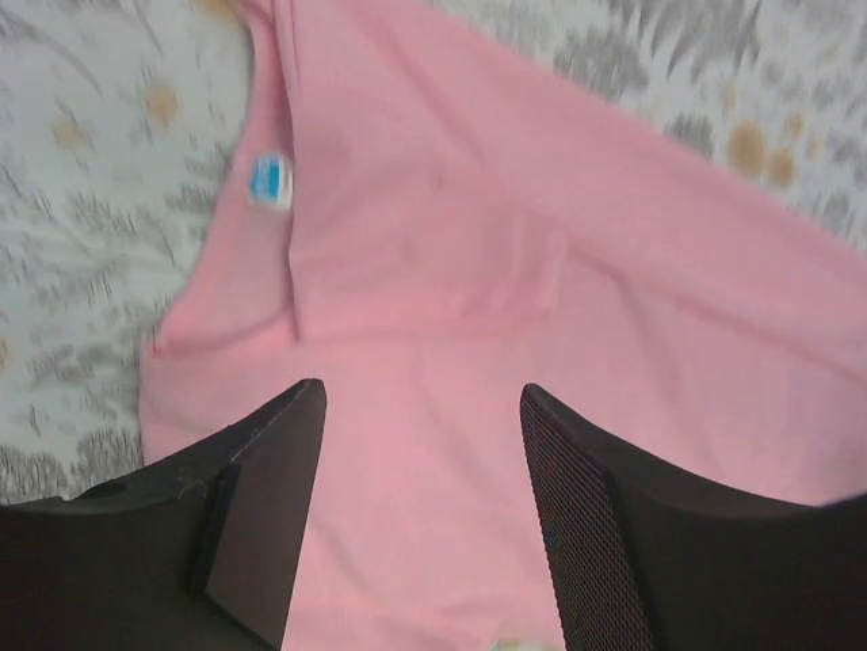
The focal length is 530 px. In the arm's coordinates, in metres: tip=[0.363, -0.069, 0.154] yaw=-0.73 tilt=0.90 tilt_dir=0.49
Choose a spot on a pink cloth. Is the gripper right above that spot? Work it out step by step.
Pink cloth: at (497, 236)
Going straight down, the gripper lands at: (312, 352)
Error right in the image ≈ 0.108 m
Error up in the image ≈ 0.066 m
Image right, in the arm's axes = (cos(yaw), sin(yaw)) = (cos(-0.73), sin(-0.73)) = (0.745, -0.667)
Image up, in the arm's axes = (-sin(yaw), cos(yaw)) = (0.667, 0.745)
Move = error right × image right + error up × image up = 0.108 × (0.745, -0.667) + 0.066 × (0.667, 0.745) = (0.124, -0.023) m
Target = tip + move = (0.363, -0.069) + (0.124, -0.023) = (0.487, -0.092) m
Length of the move = √(0.124² + (-0.023)²) = 0.126 m
Lined up (within 0.02 m)? 0.126 ≥ 0.02, so no
